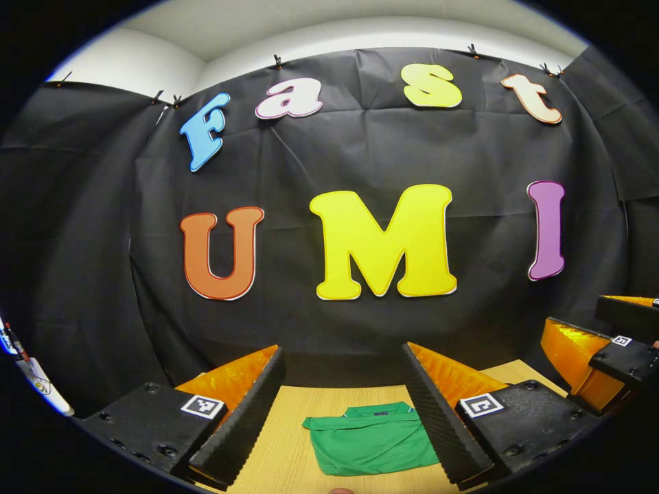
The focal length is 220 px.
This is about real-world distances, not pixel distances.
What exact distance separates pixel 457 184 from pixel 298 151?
0.38 metres

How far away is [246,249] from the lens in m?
0.50

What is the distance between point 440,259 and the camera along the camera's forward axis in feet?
1.38

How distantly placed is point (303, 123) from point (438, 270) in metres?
0.52

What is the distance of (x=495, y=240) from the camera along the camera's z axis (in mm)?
383

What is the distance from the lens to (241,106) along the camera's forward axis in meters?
0.52

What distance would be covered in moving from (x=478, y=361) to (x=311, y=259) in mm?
524

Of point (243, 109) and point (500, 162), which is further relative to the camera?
point (243, 109)

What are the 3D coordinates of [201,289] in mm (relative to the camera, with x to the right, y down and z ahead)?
(-358, 129, 526)

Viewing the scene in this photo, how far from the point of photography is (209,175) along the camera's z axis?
52.9cm

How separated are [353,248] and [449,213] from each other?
0.23 metres

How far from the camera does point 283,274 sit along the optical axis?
1.597 feet

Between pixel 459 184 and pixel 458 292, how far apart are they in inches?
10.80

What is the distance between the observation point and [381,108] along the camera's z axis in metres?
0.45

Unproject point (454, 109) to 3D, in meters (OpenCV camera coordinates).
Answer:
(0.324, -0.430, 0.412)

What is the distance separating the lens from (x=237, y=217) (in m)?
0.51

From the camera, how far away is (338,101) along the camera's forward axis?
0.46 m

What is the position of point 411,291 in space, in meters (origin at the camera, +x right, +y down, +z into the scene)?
(0.173, 0.109, 0.434)

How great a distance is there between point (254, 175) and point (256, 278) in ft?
0.94
